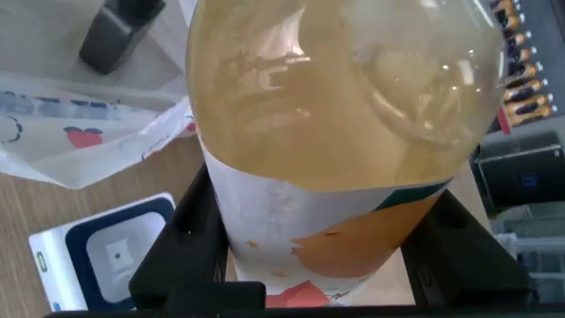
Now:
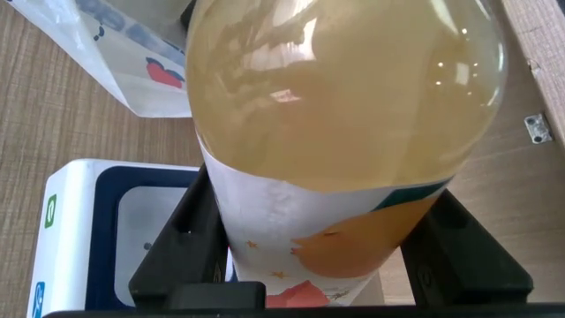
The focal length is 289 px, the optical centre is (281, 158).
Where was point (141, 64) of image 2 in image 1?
[62, 136]
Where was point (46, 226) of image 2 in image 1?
[43, 271]
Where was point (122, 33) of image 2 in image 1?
[34, 114]
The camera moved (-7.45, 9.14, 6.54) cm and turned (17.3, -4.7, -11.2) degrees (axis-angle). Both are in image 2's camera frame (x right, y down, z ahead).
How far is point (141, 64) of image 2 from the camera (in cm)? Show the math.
In image 1: (62, 136)
Lens distortion: small
Without the rotation = (62, 136) rotated by (-17.3, 4.7, 11.2) degrees = (96, 184)
Parallax in y = 184 - 64 = 120 px
Pixels from centre = 184 - 158 = 26 px
Depth = (focal length · move down - pixels from centre · move ahead) / parallax = (289 · 9.14 - 26 · 6.54) / 120 = (2641.46 - 170.04) / 120 = 2471.42 / 120 = 20.6 cm
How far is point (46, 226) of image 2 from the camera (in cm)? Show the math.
In image 1: (43, 271)
Lens distortion: small
Without the rotation = (43, 271) rotated by (-17.3, 4.7, 11.2) degrees = (22, 320)
Parallax in y = 320 - 226 = 94 px
Pixels from centre = 320 - 158 = 162 px
Depth = (focal length · move down - pixels from centre · move ahead) / parallax = (289 · 9.14 - 162 · 6.54) / 94 = (2641.46 - 1059.48) / 94 = 1581.98 / 94 = 16.8 cm
